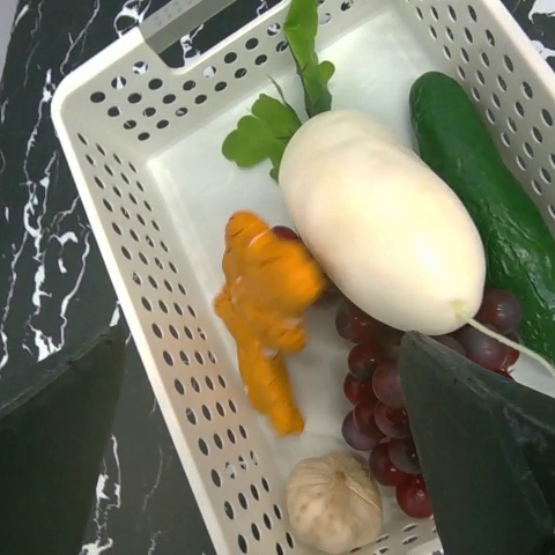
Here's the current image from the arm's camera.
To be in line with the garlic bulb @ (x=330, y=503), the fingertips should slide three centimetres to the right.
To be in line with the white radish @ (x=382, y=220), the fingertips should slide four centimetres to the right.
To be in line with the cucumber @ (x=503, y=220), the fingertips should slide eleven centimetres to the right.
To be in line with the white slotted basket @ (x=133, y=150), the fingertips should slide eight centimetres to the left.
The axial distance from the jaws to the white radish @ (x=382, y=220) is five centimetres.
